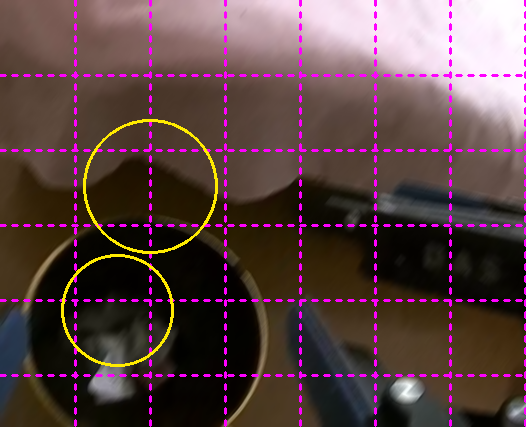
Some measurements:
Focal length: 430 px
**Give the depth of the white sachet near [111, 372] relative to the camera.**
0.532 metres

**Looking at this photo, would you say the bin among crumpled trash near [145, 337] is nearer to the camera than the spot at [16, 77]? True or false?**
False

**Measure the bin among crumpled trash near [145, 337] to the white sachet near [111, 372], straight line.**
0.070 metres

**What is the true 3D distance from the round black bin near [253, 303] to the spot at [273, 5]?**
0.300 metres

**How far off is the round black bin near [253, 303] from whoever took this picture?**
0.444 metres

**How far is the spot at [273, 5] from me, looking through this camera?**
0.387 metres

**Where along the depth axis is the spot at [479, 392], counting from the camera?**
0.852 metres

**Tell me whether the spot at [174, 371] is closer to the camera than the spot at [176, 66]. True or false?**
False

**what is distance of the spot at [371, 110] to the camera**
0.425 metres

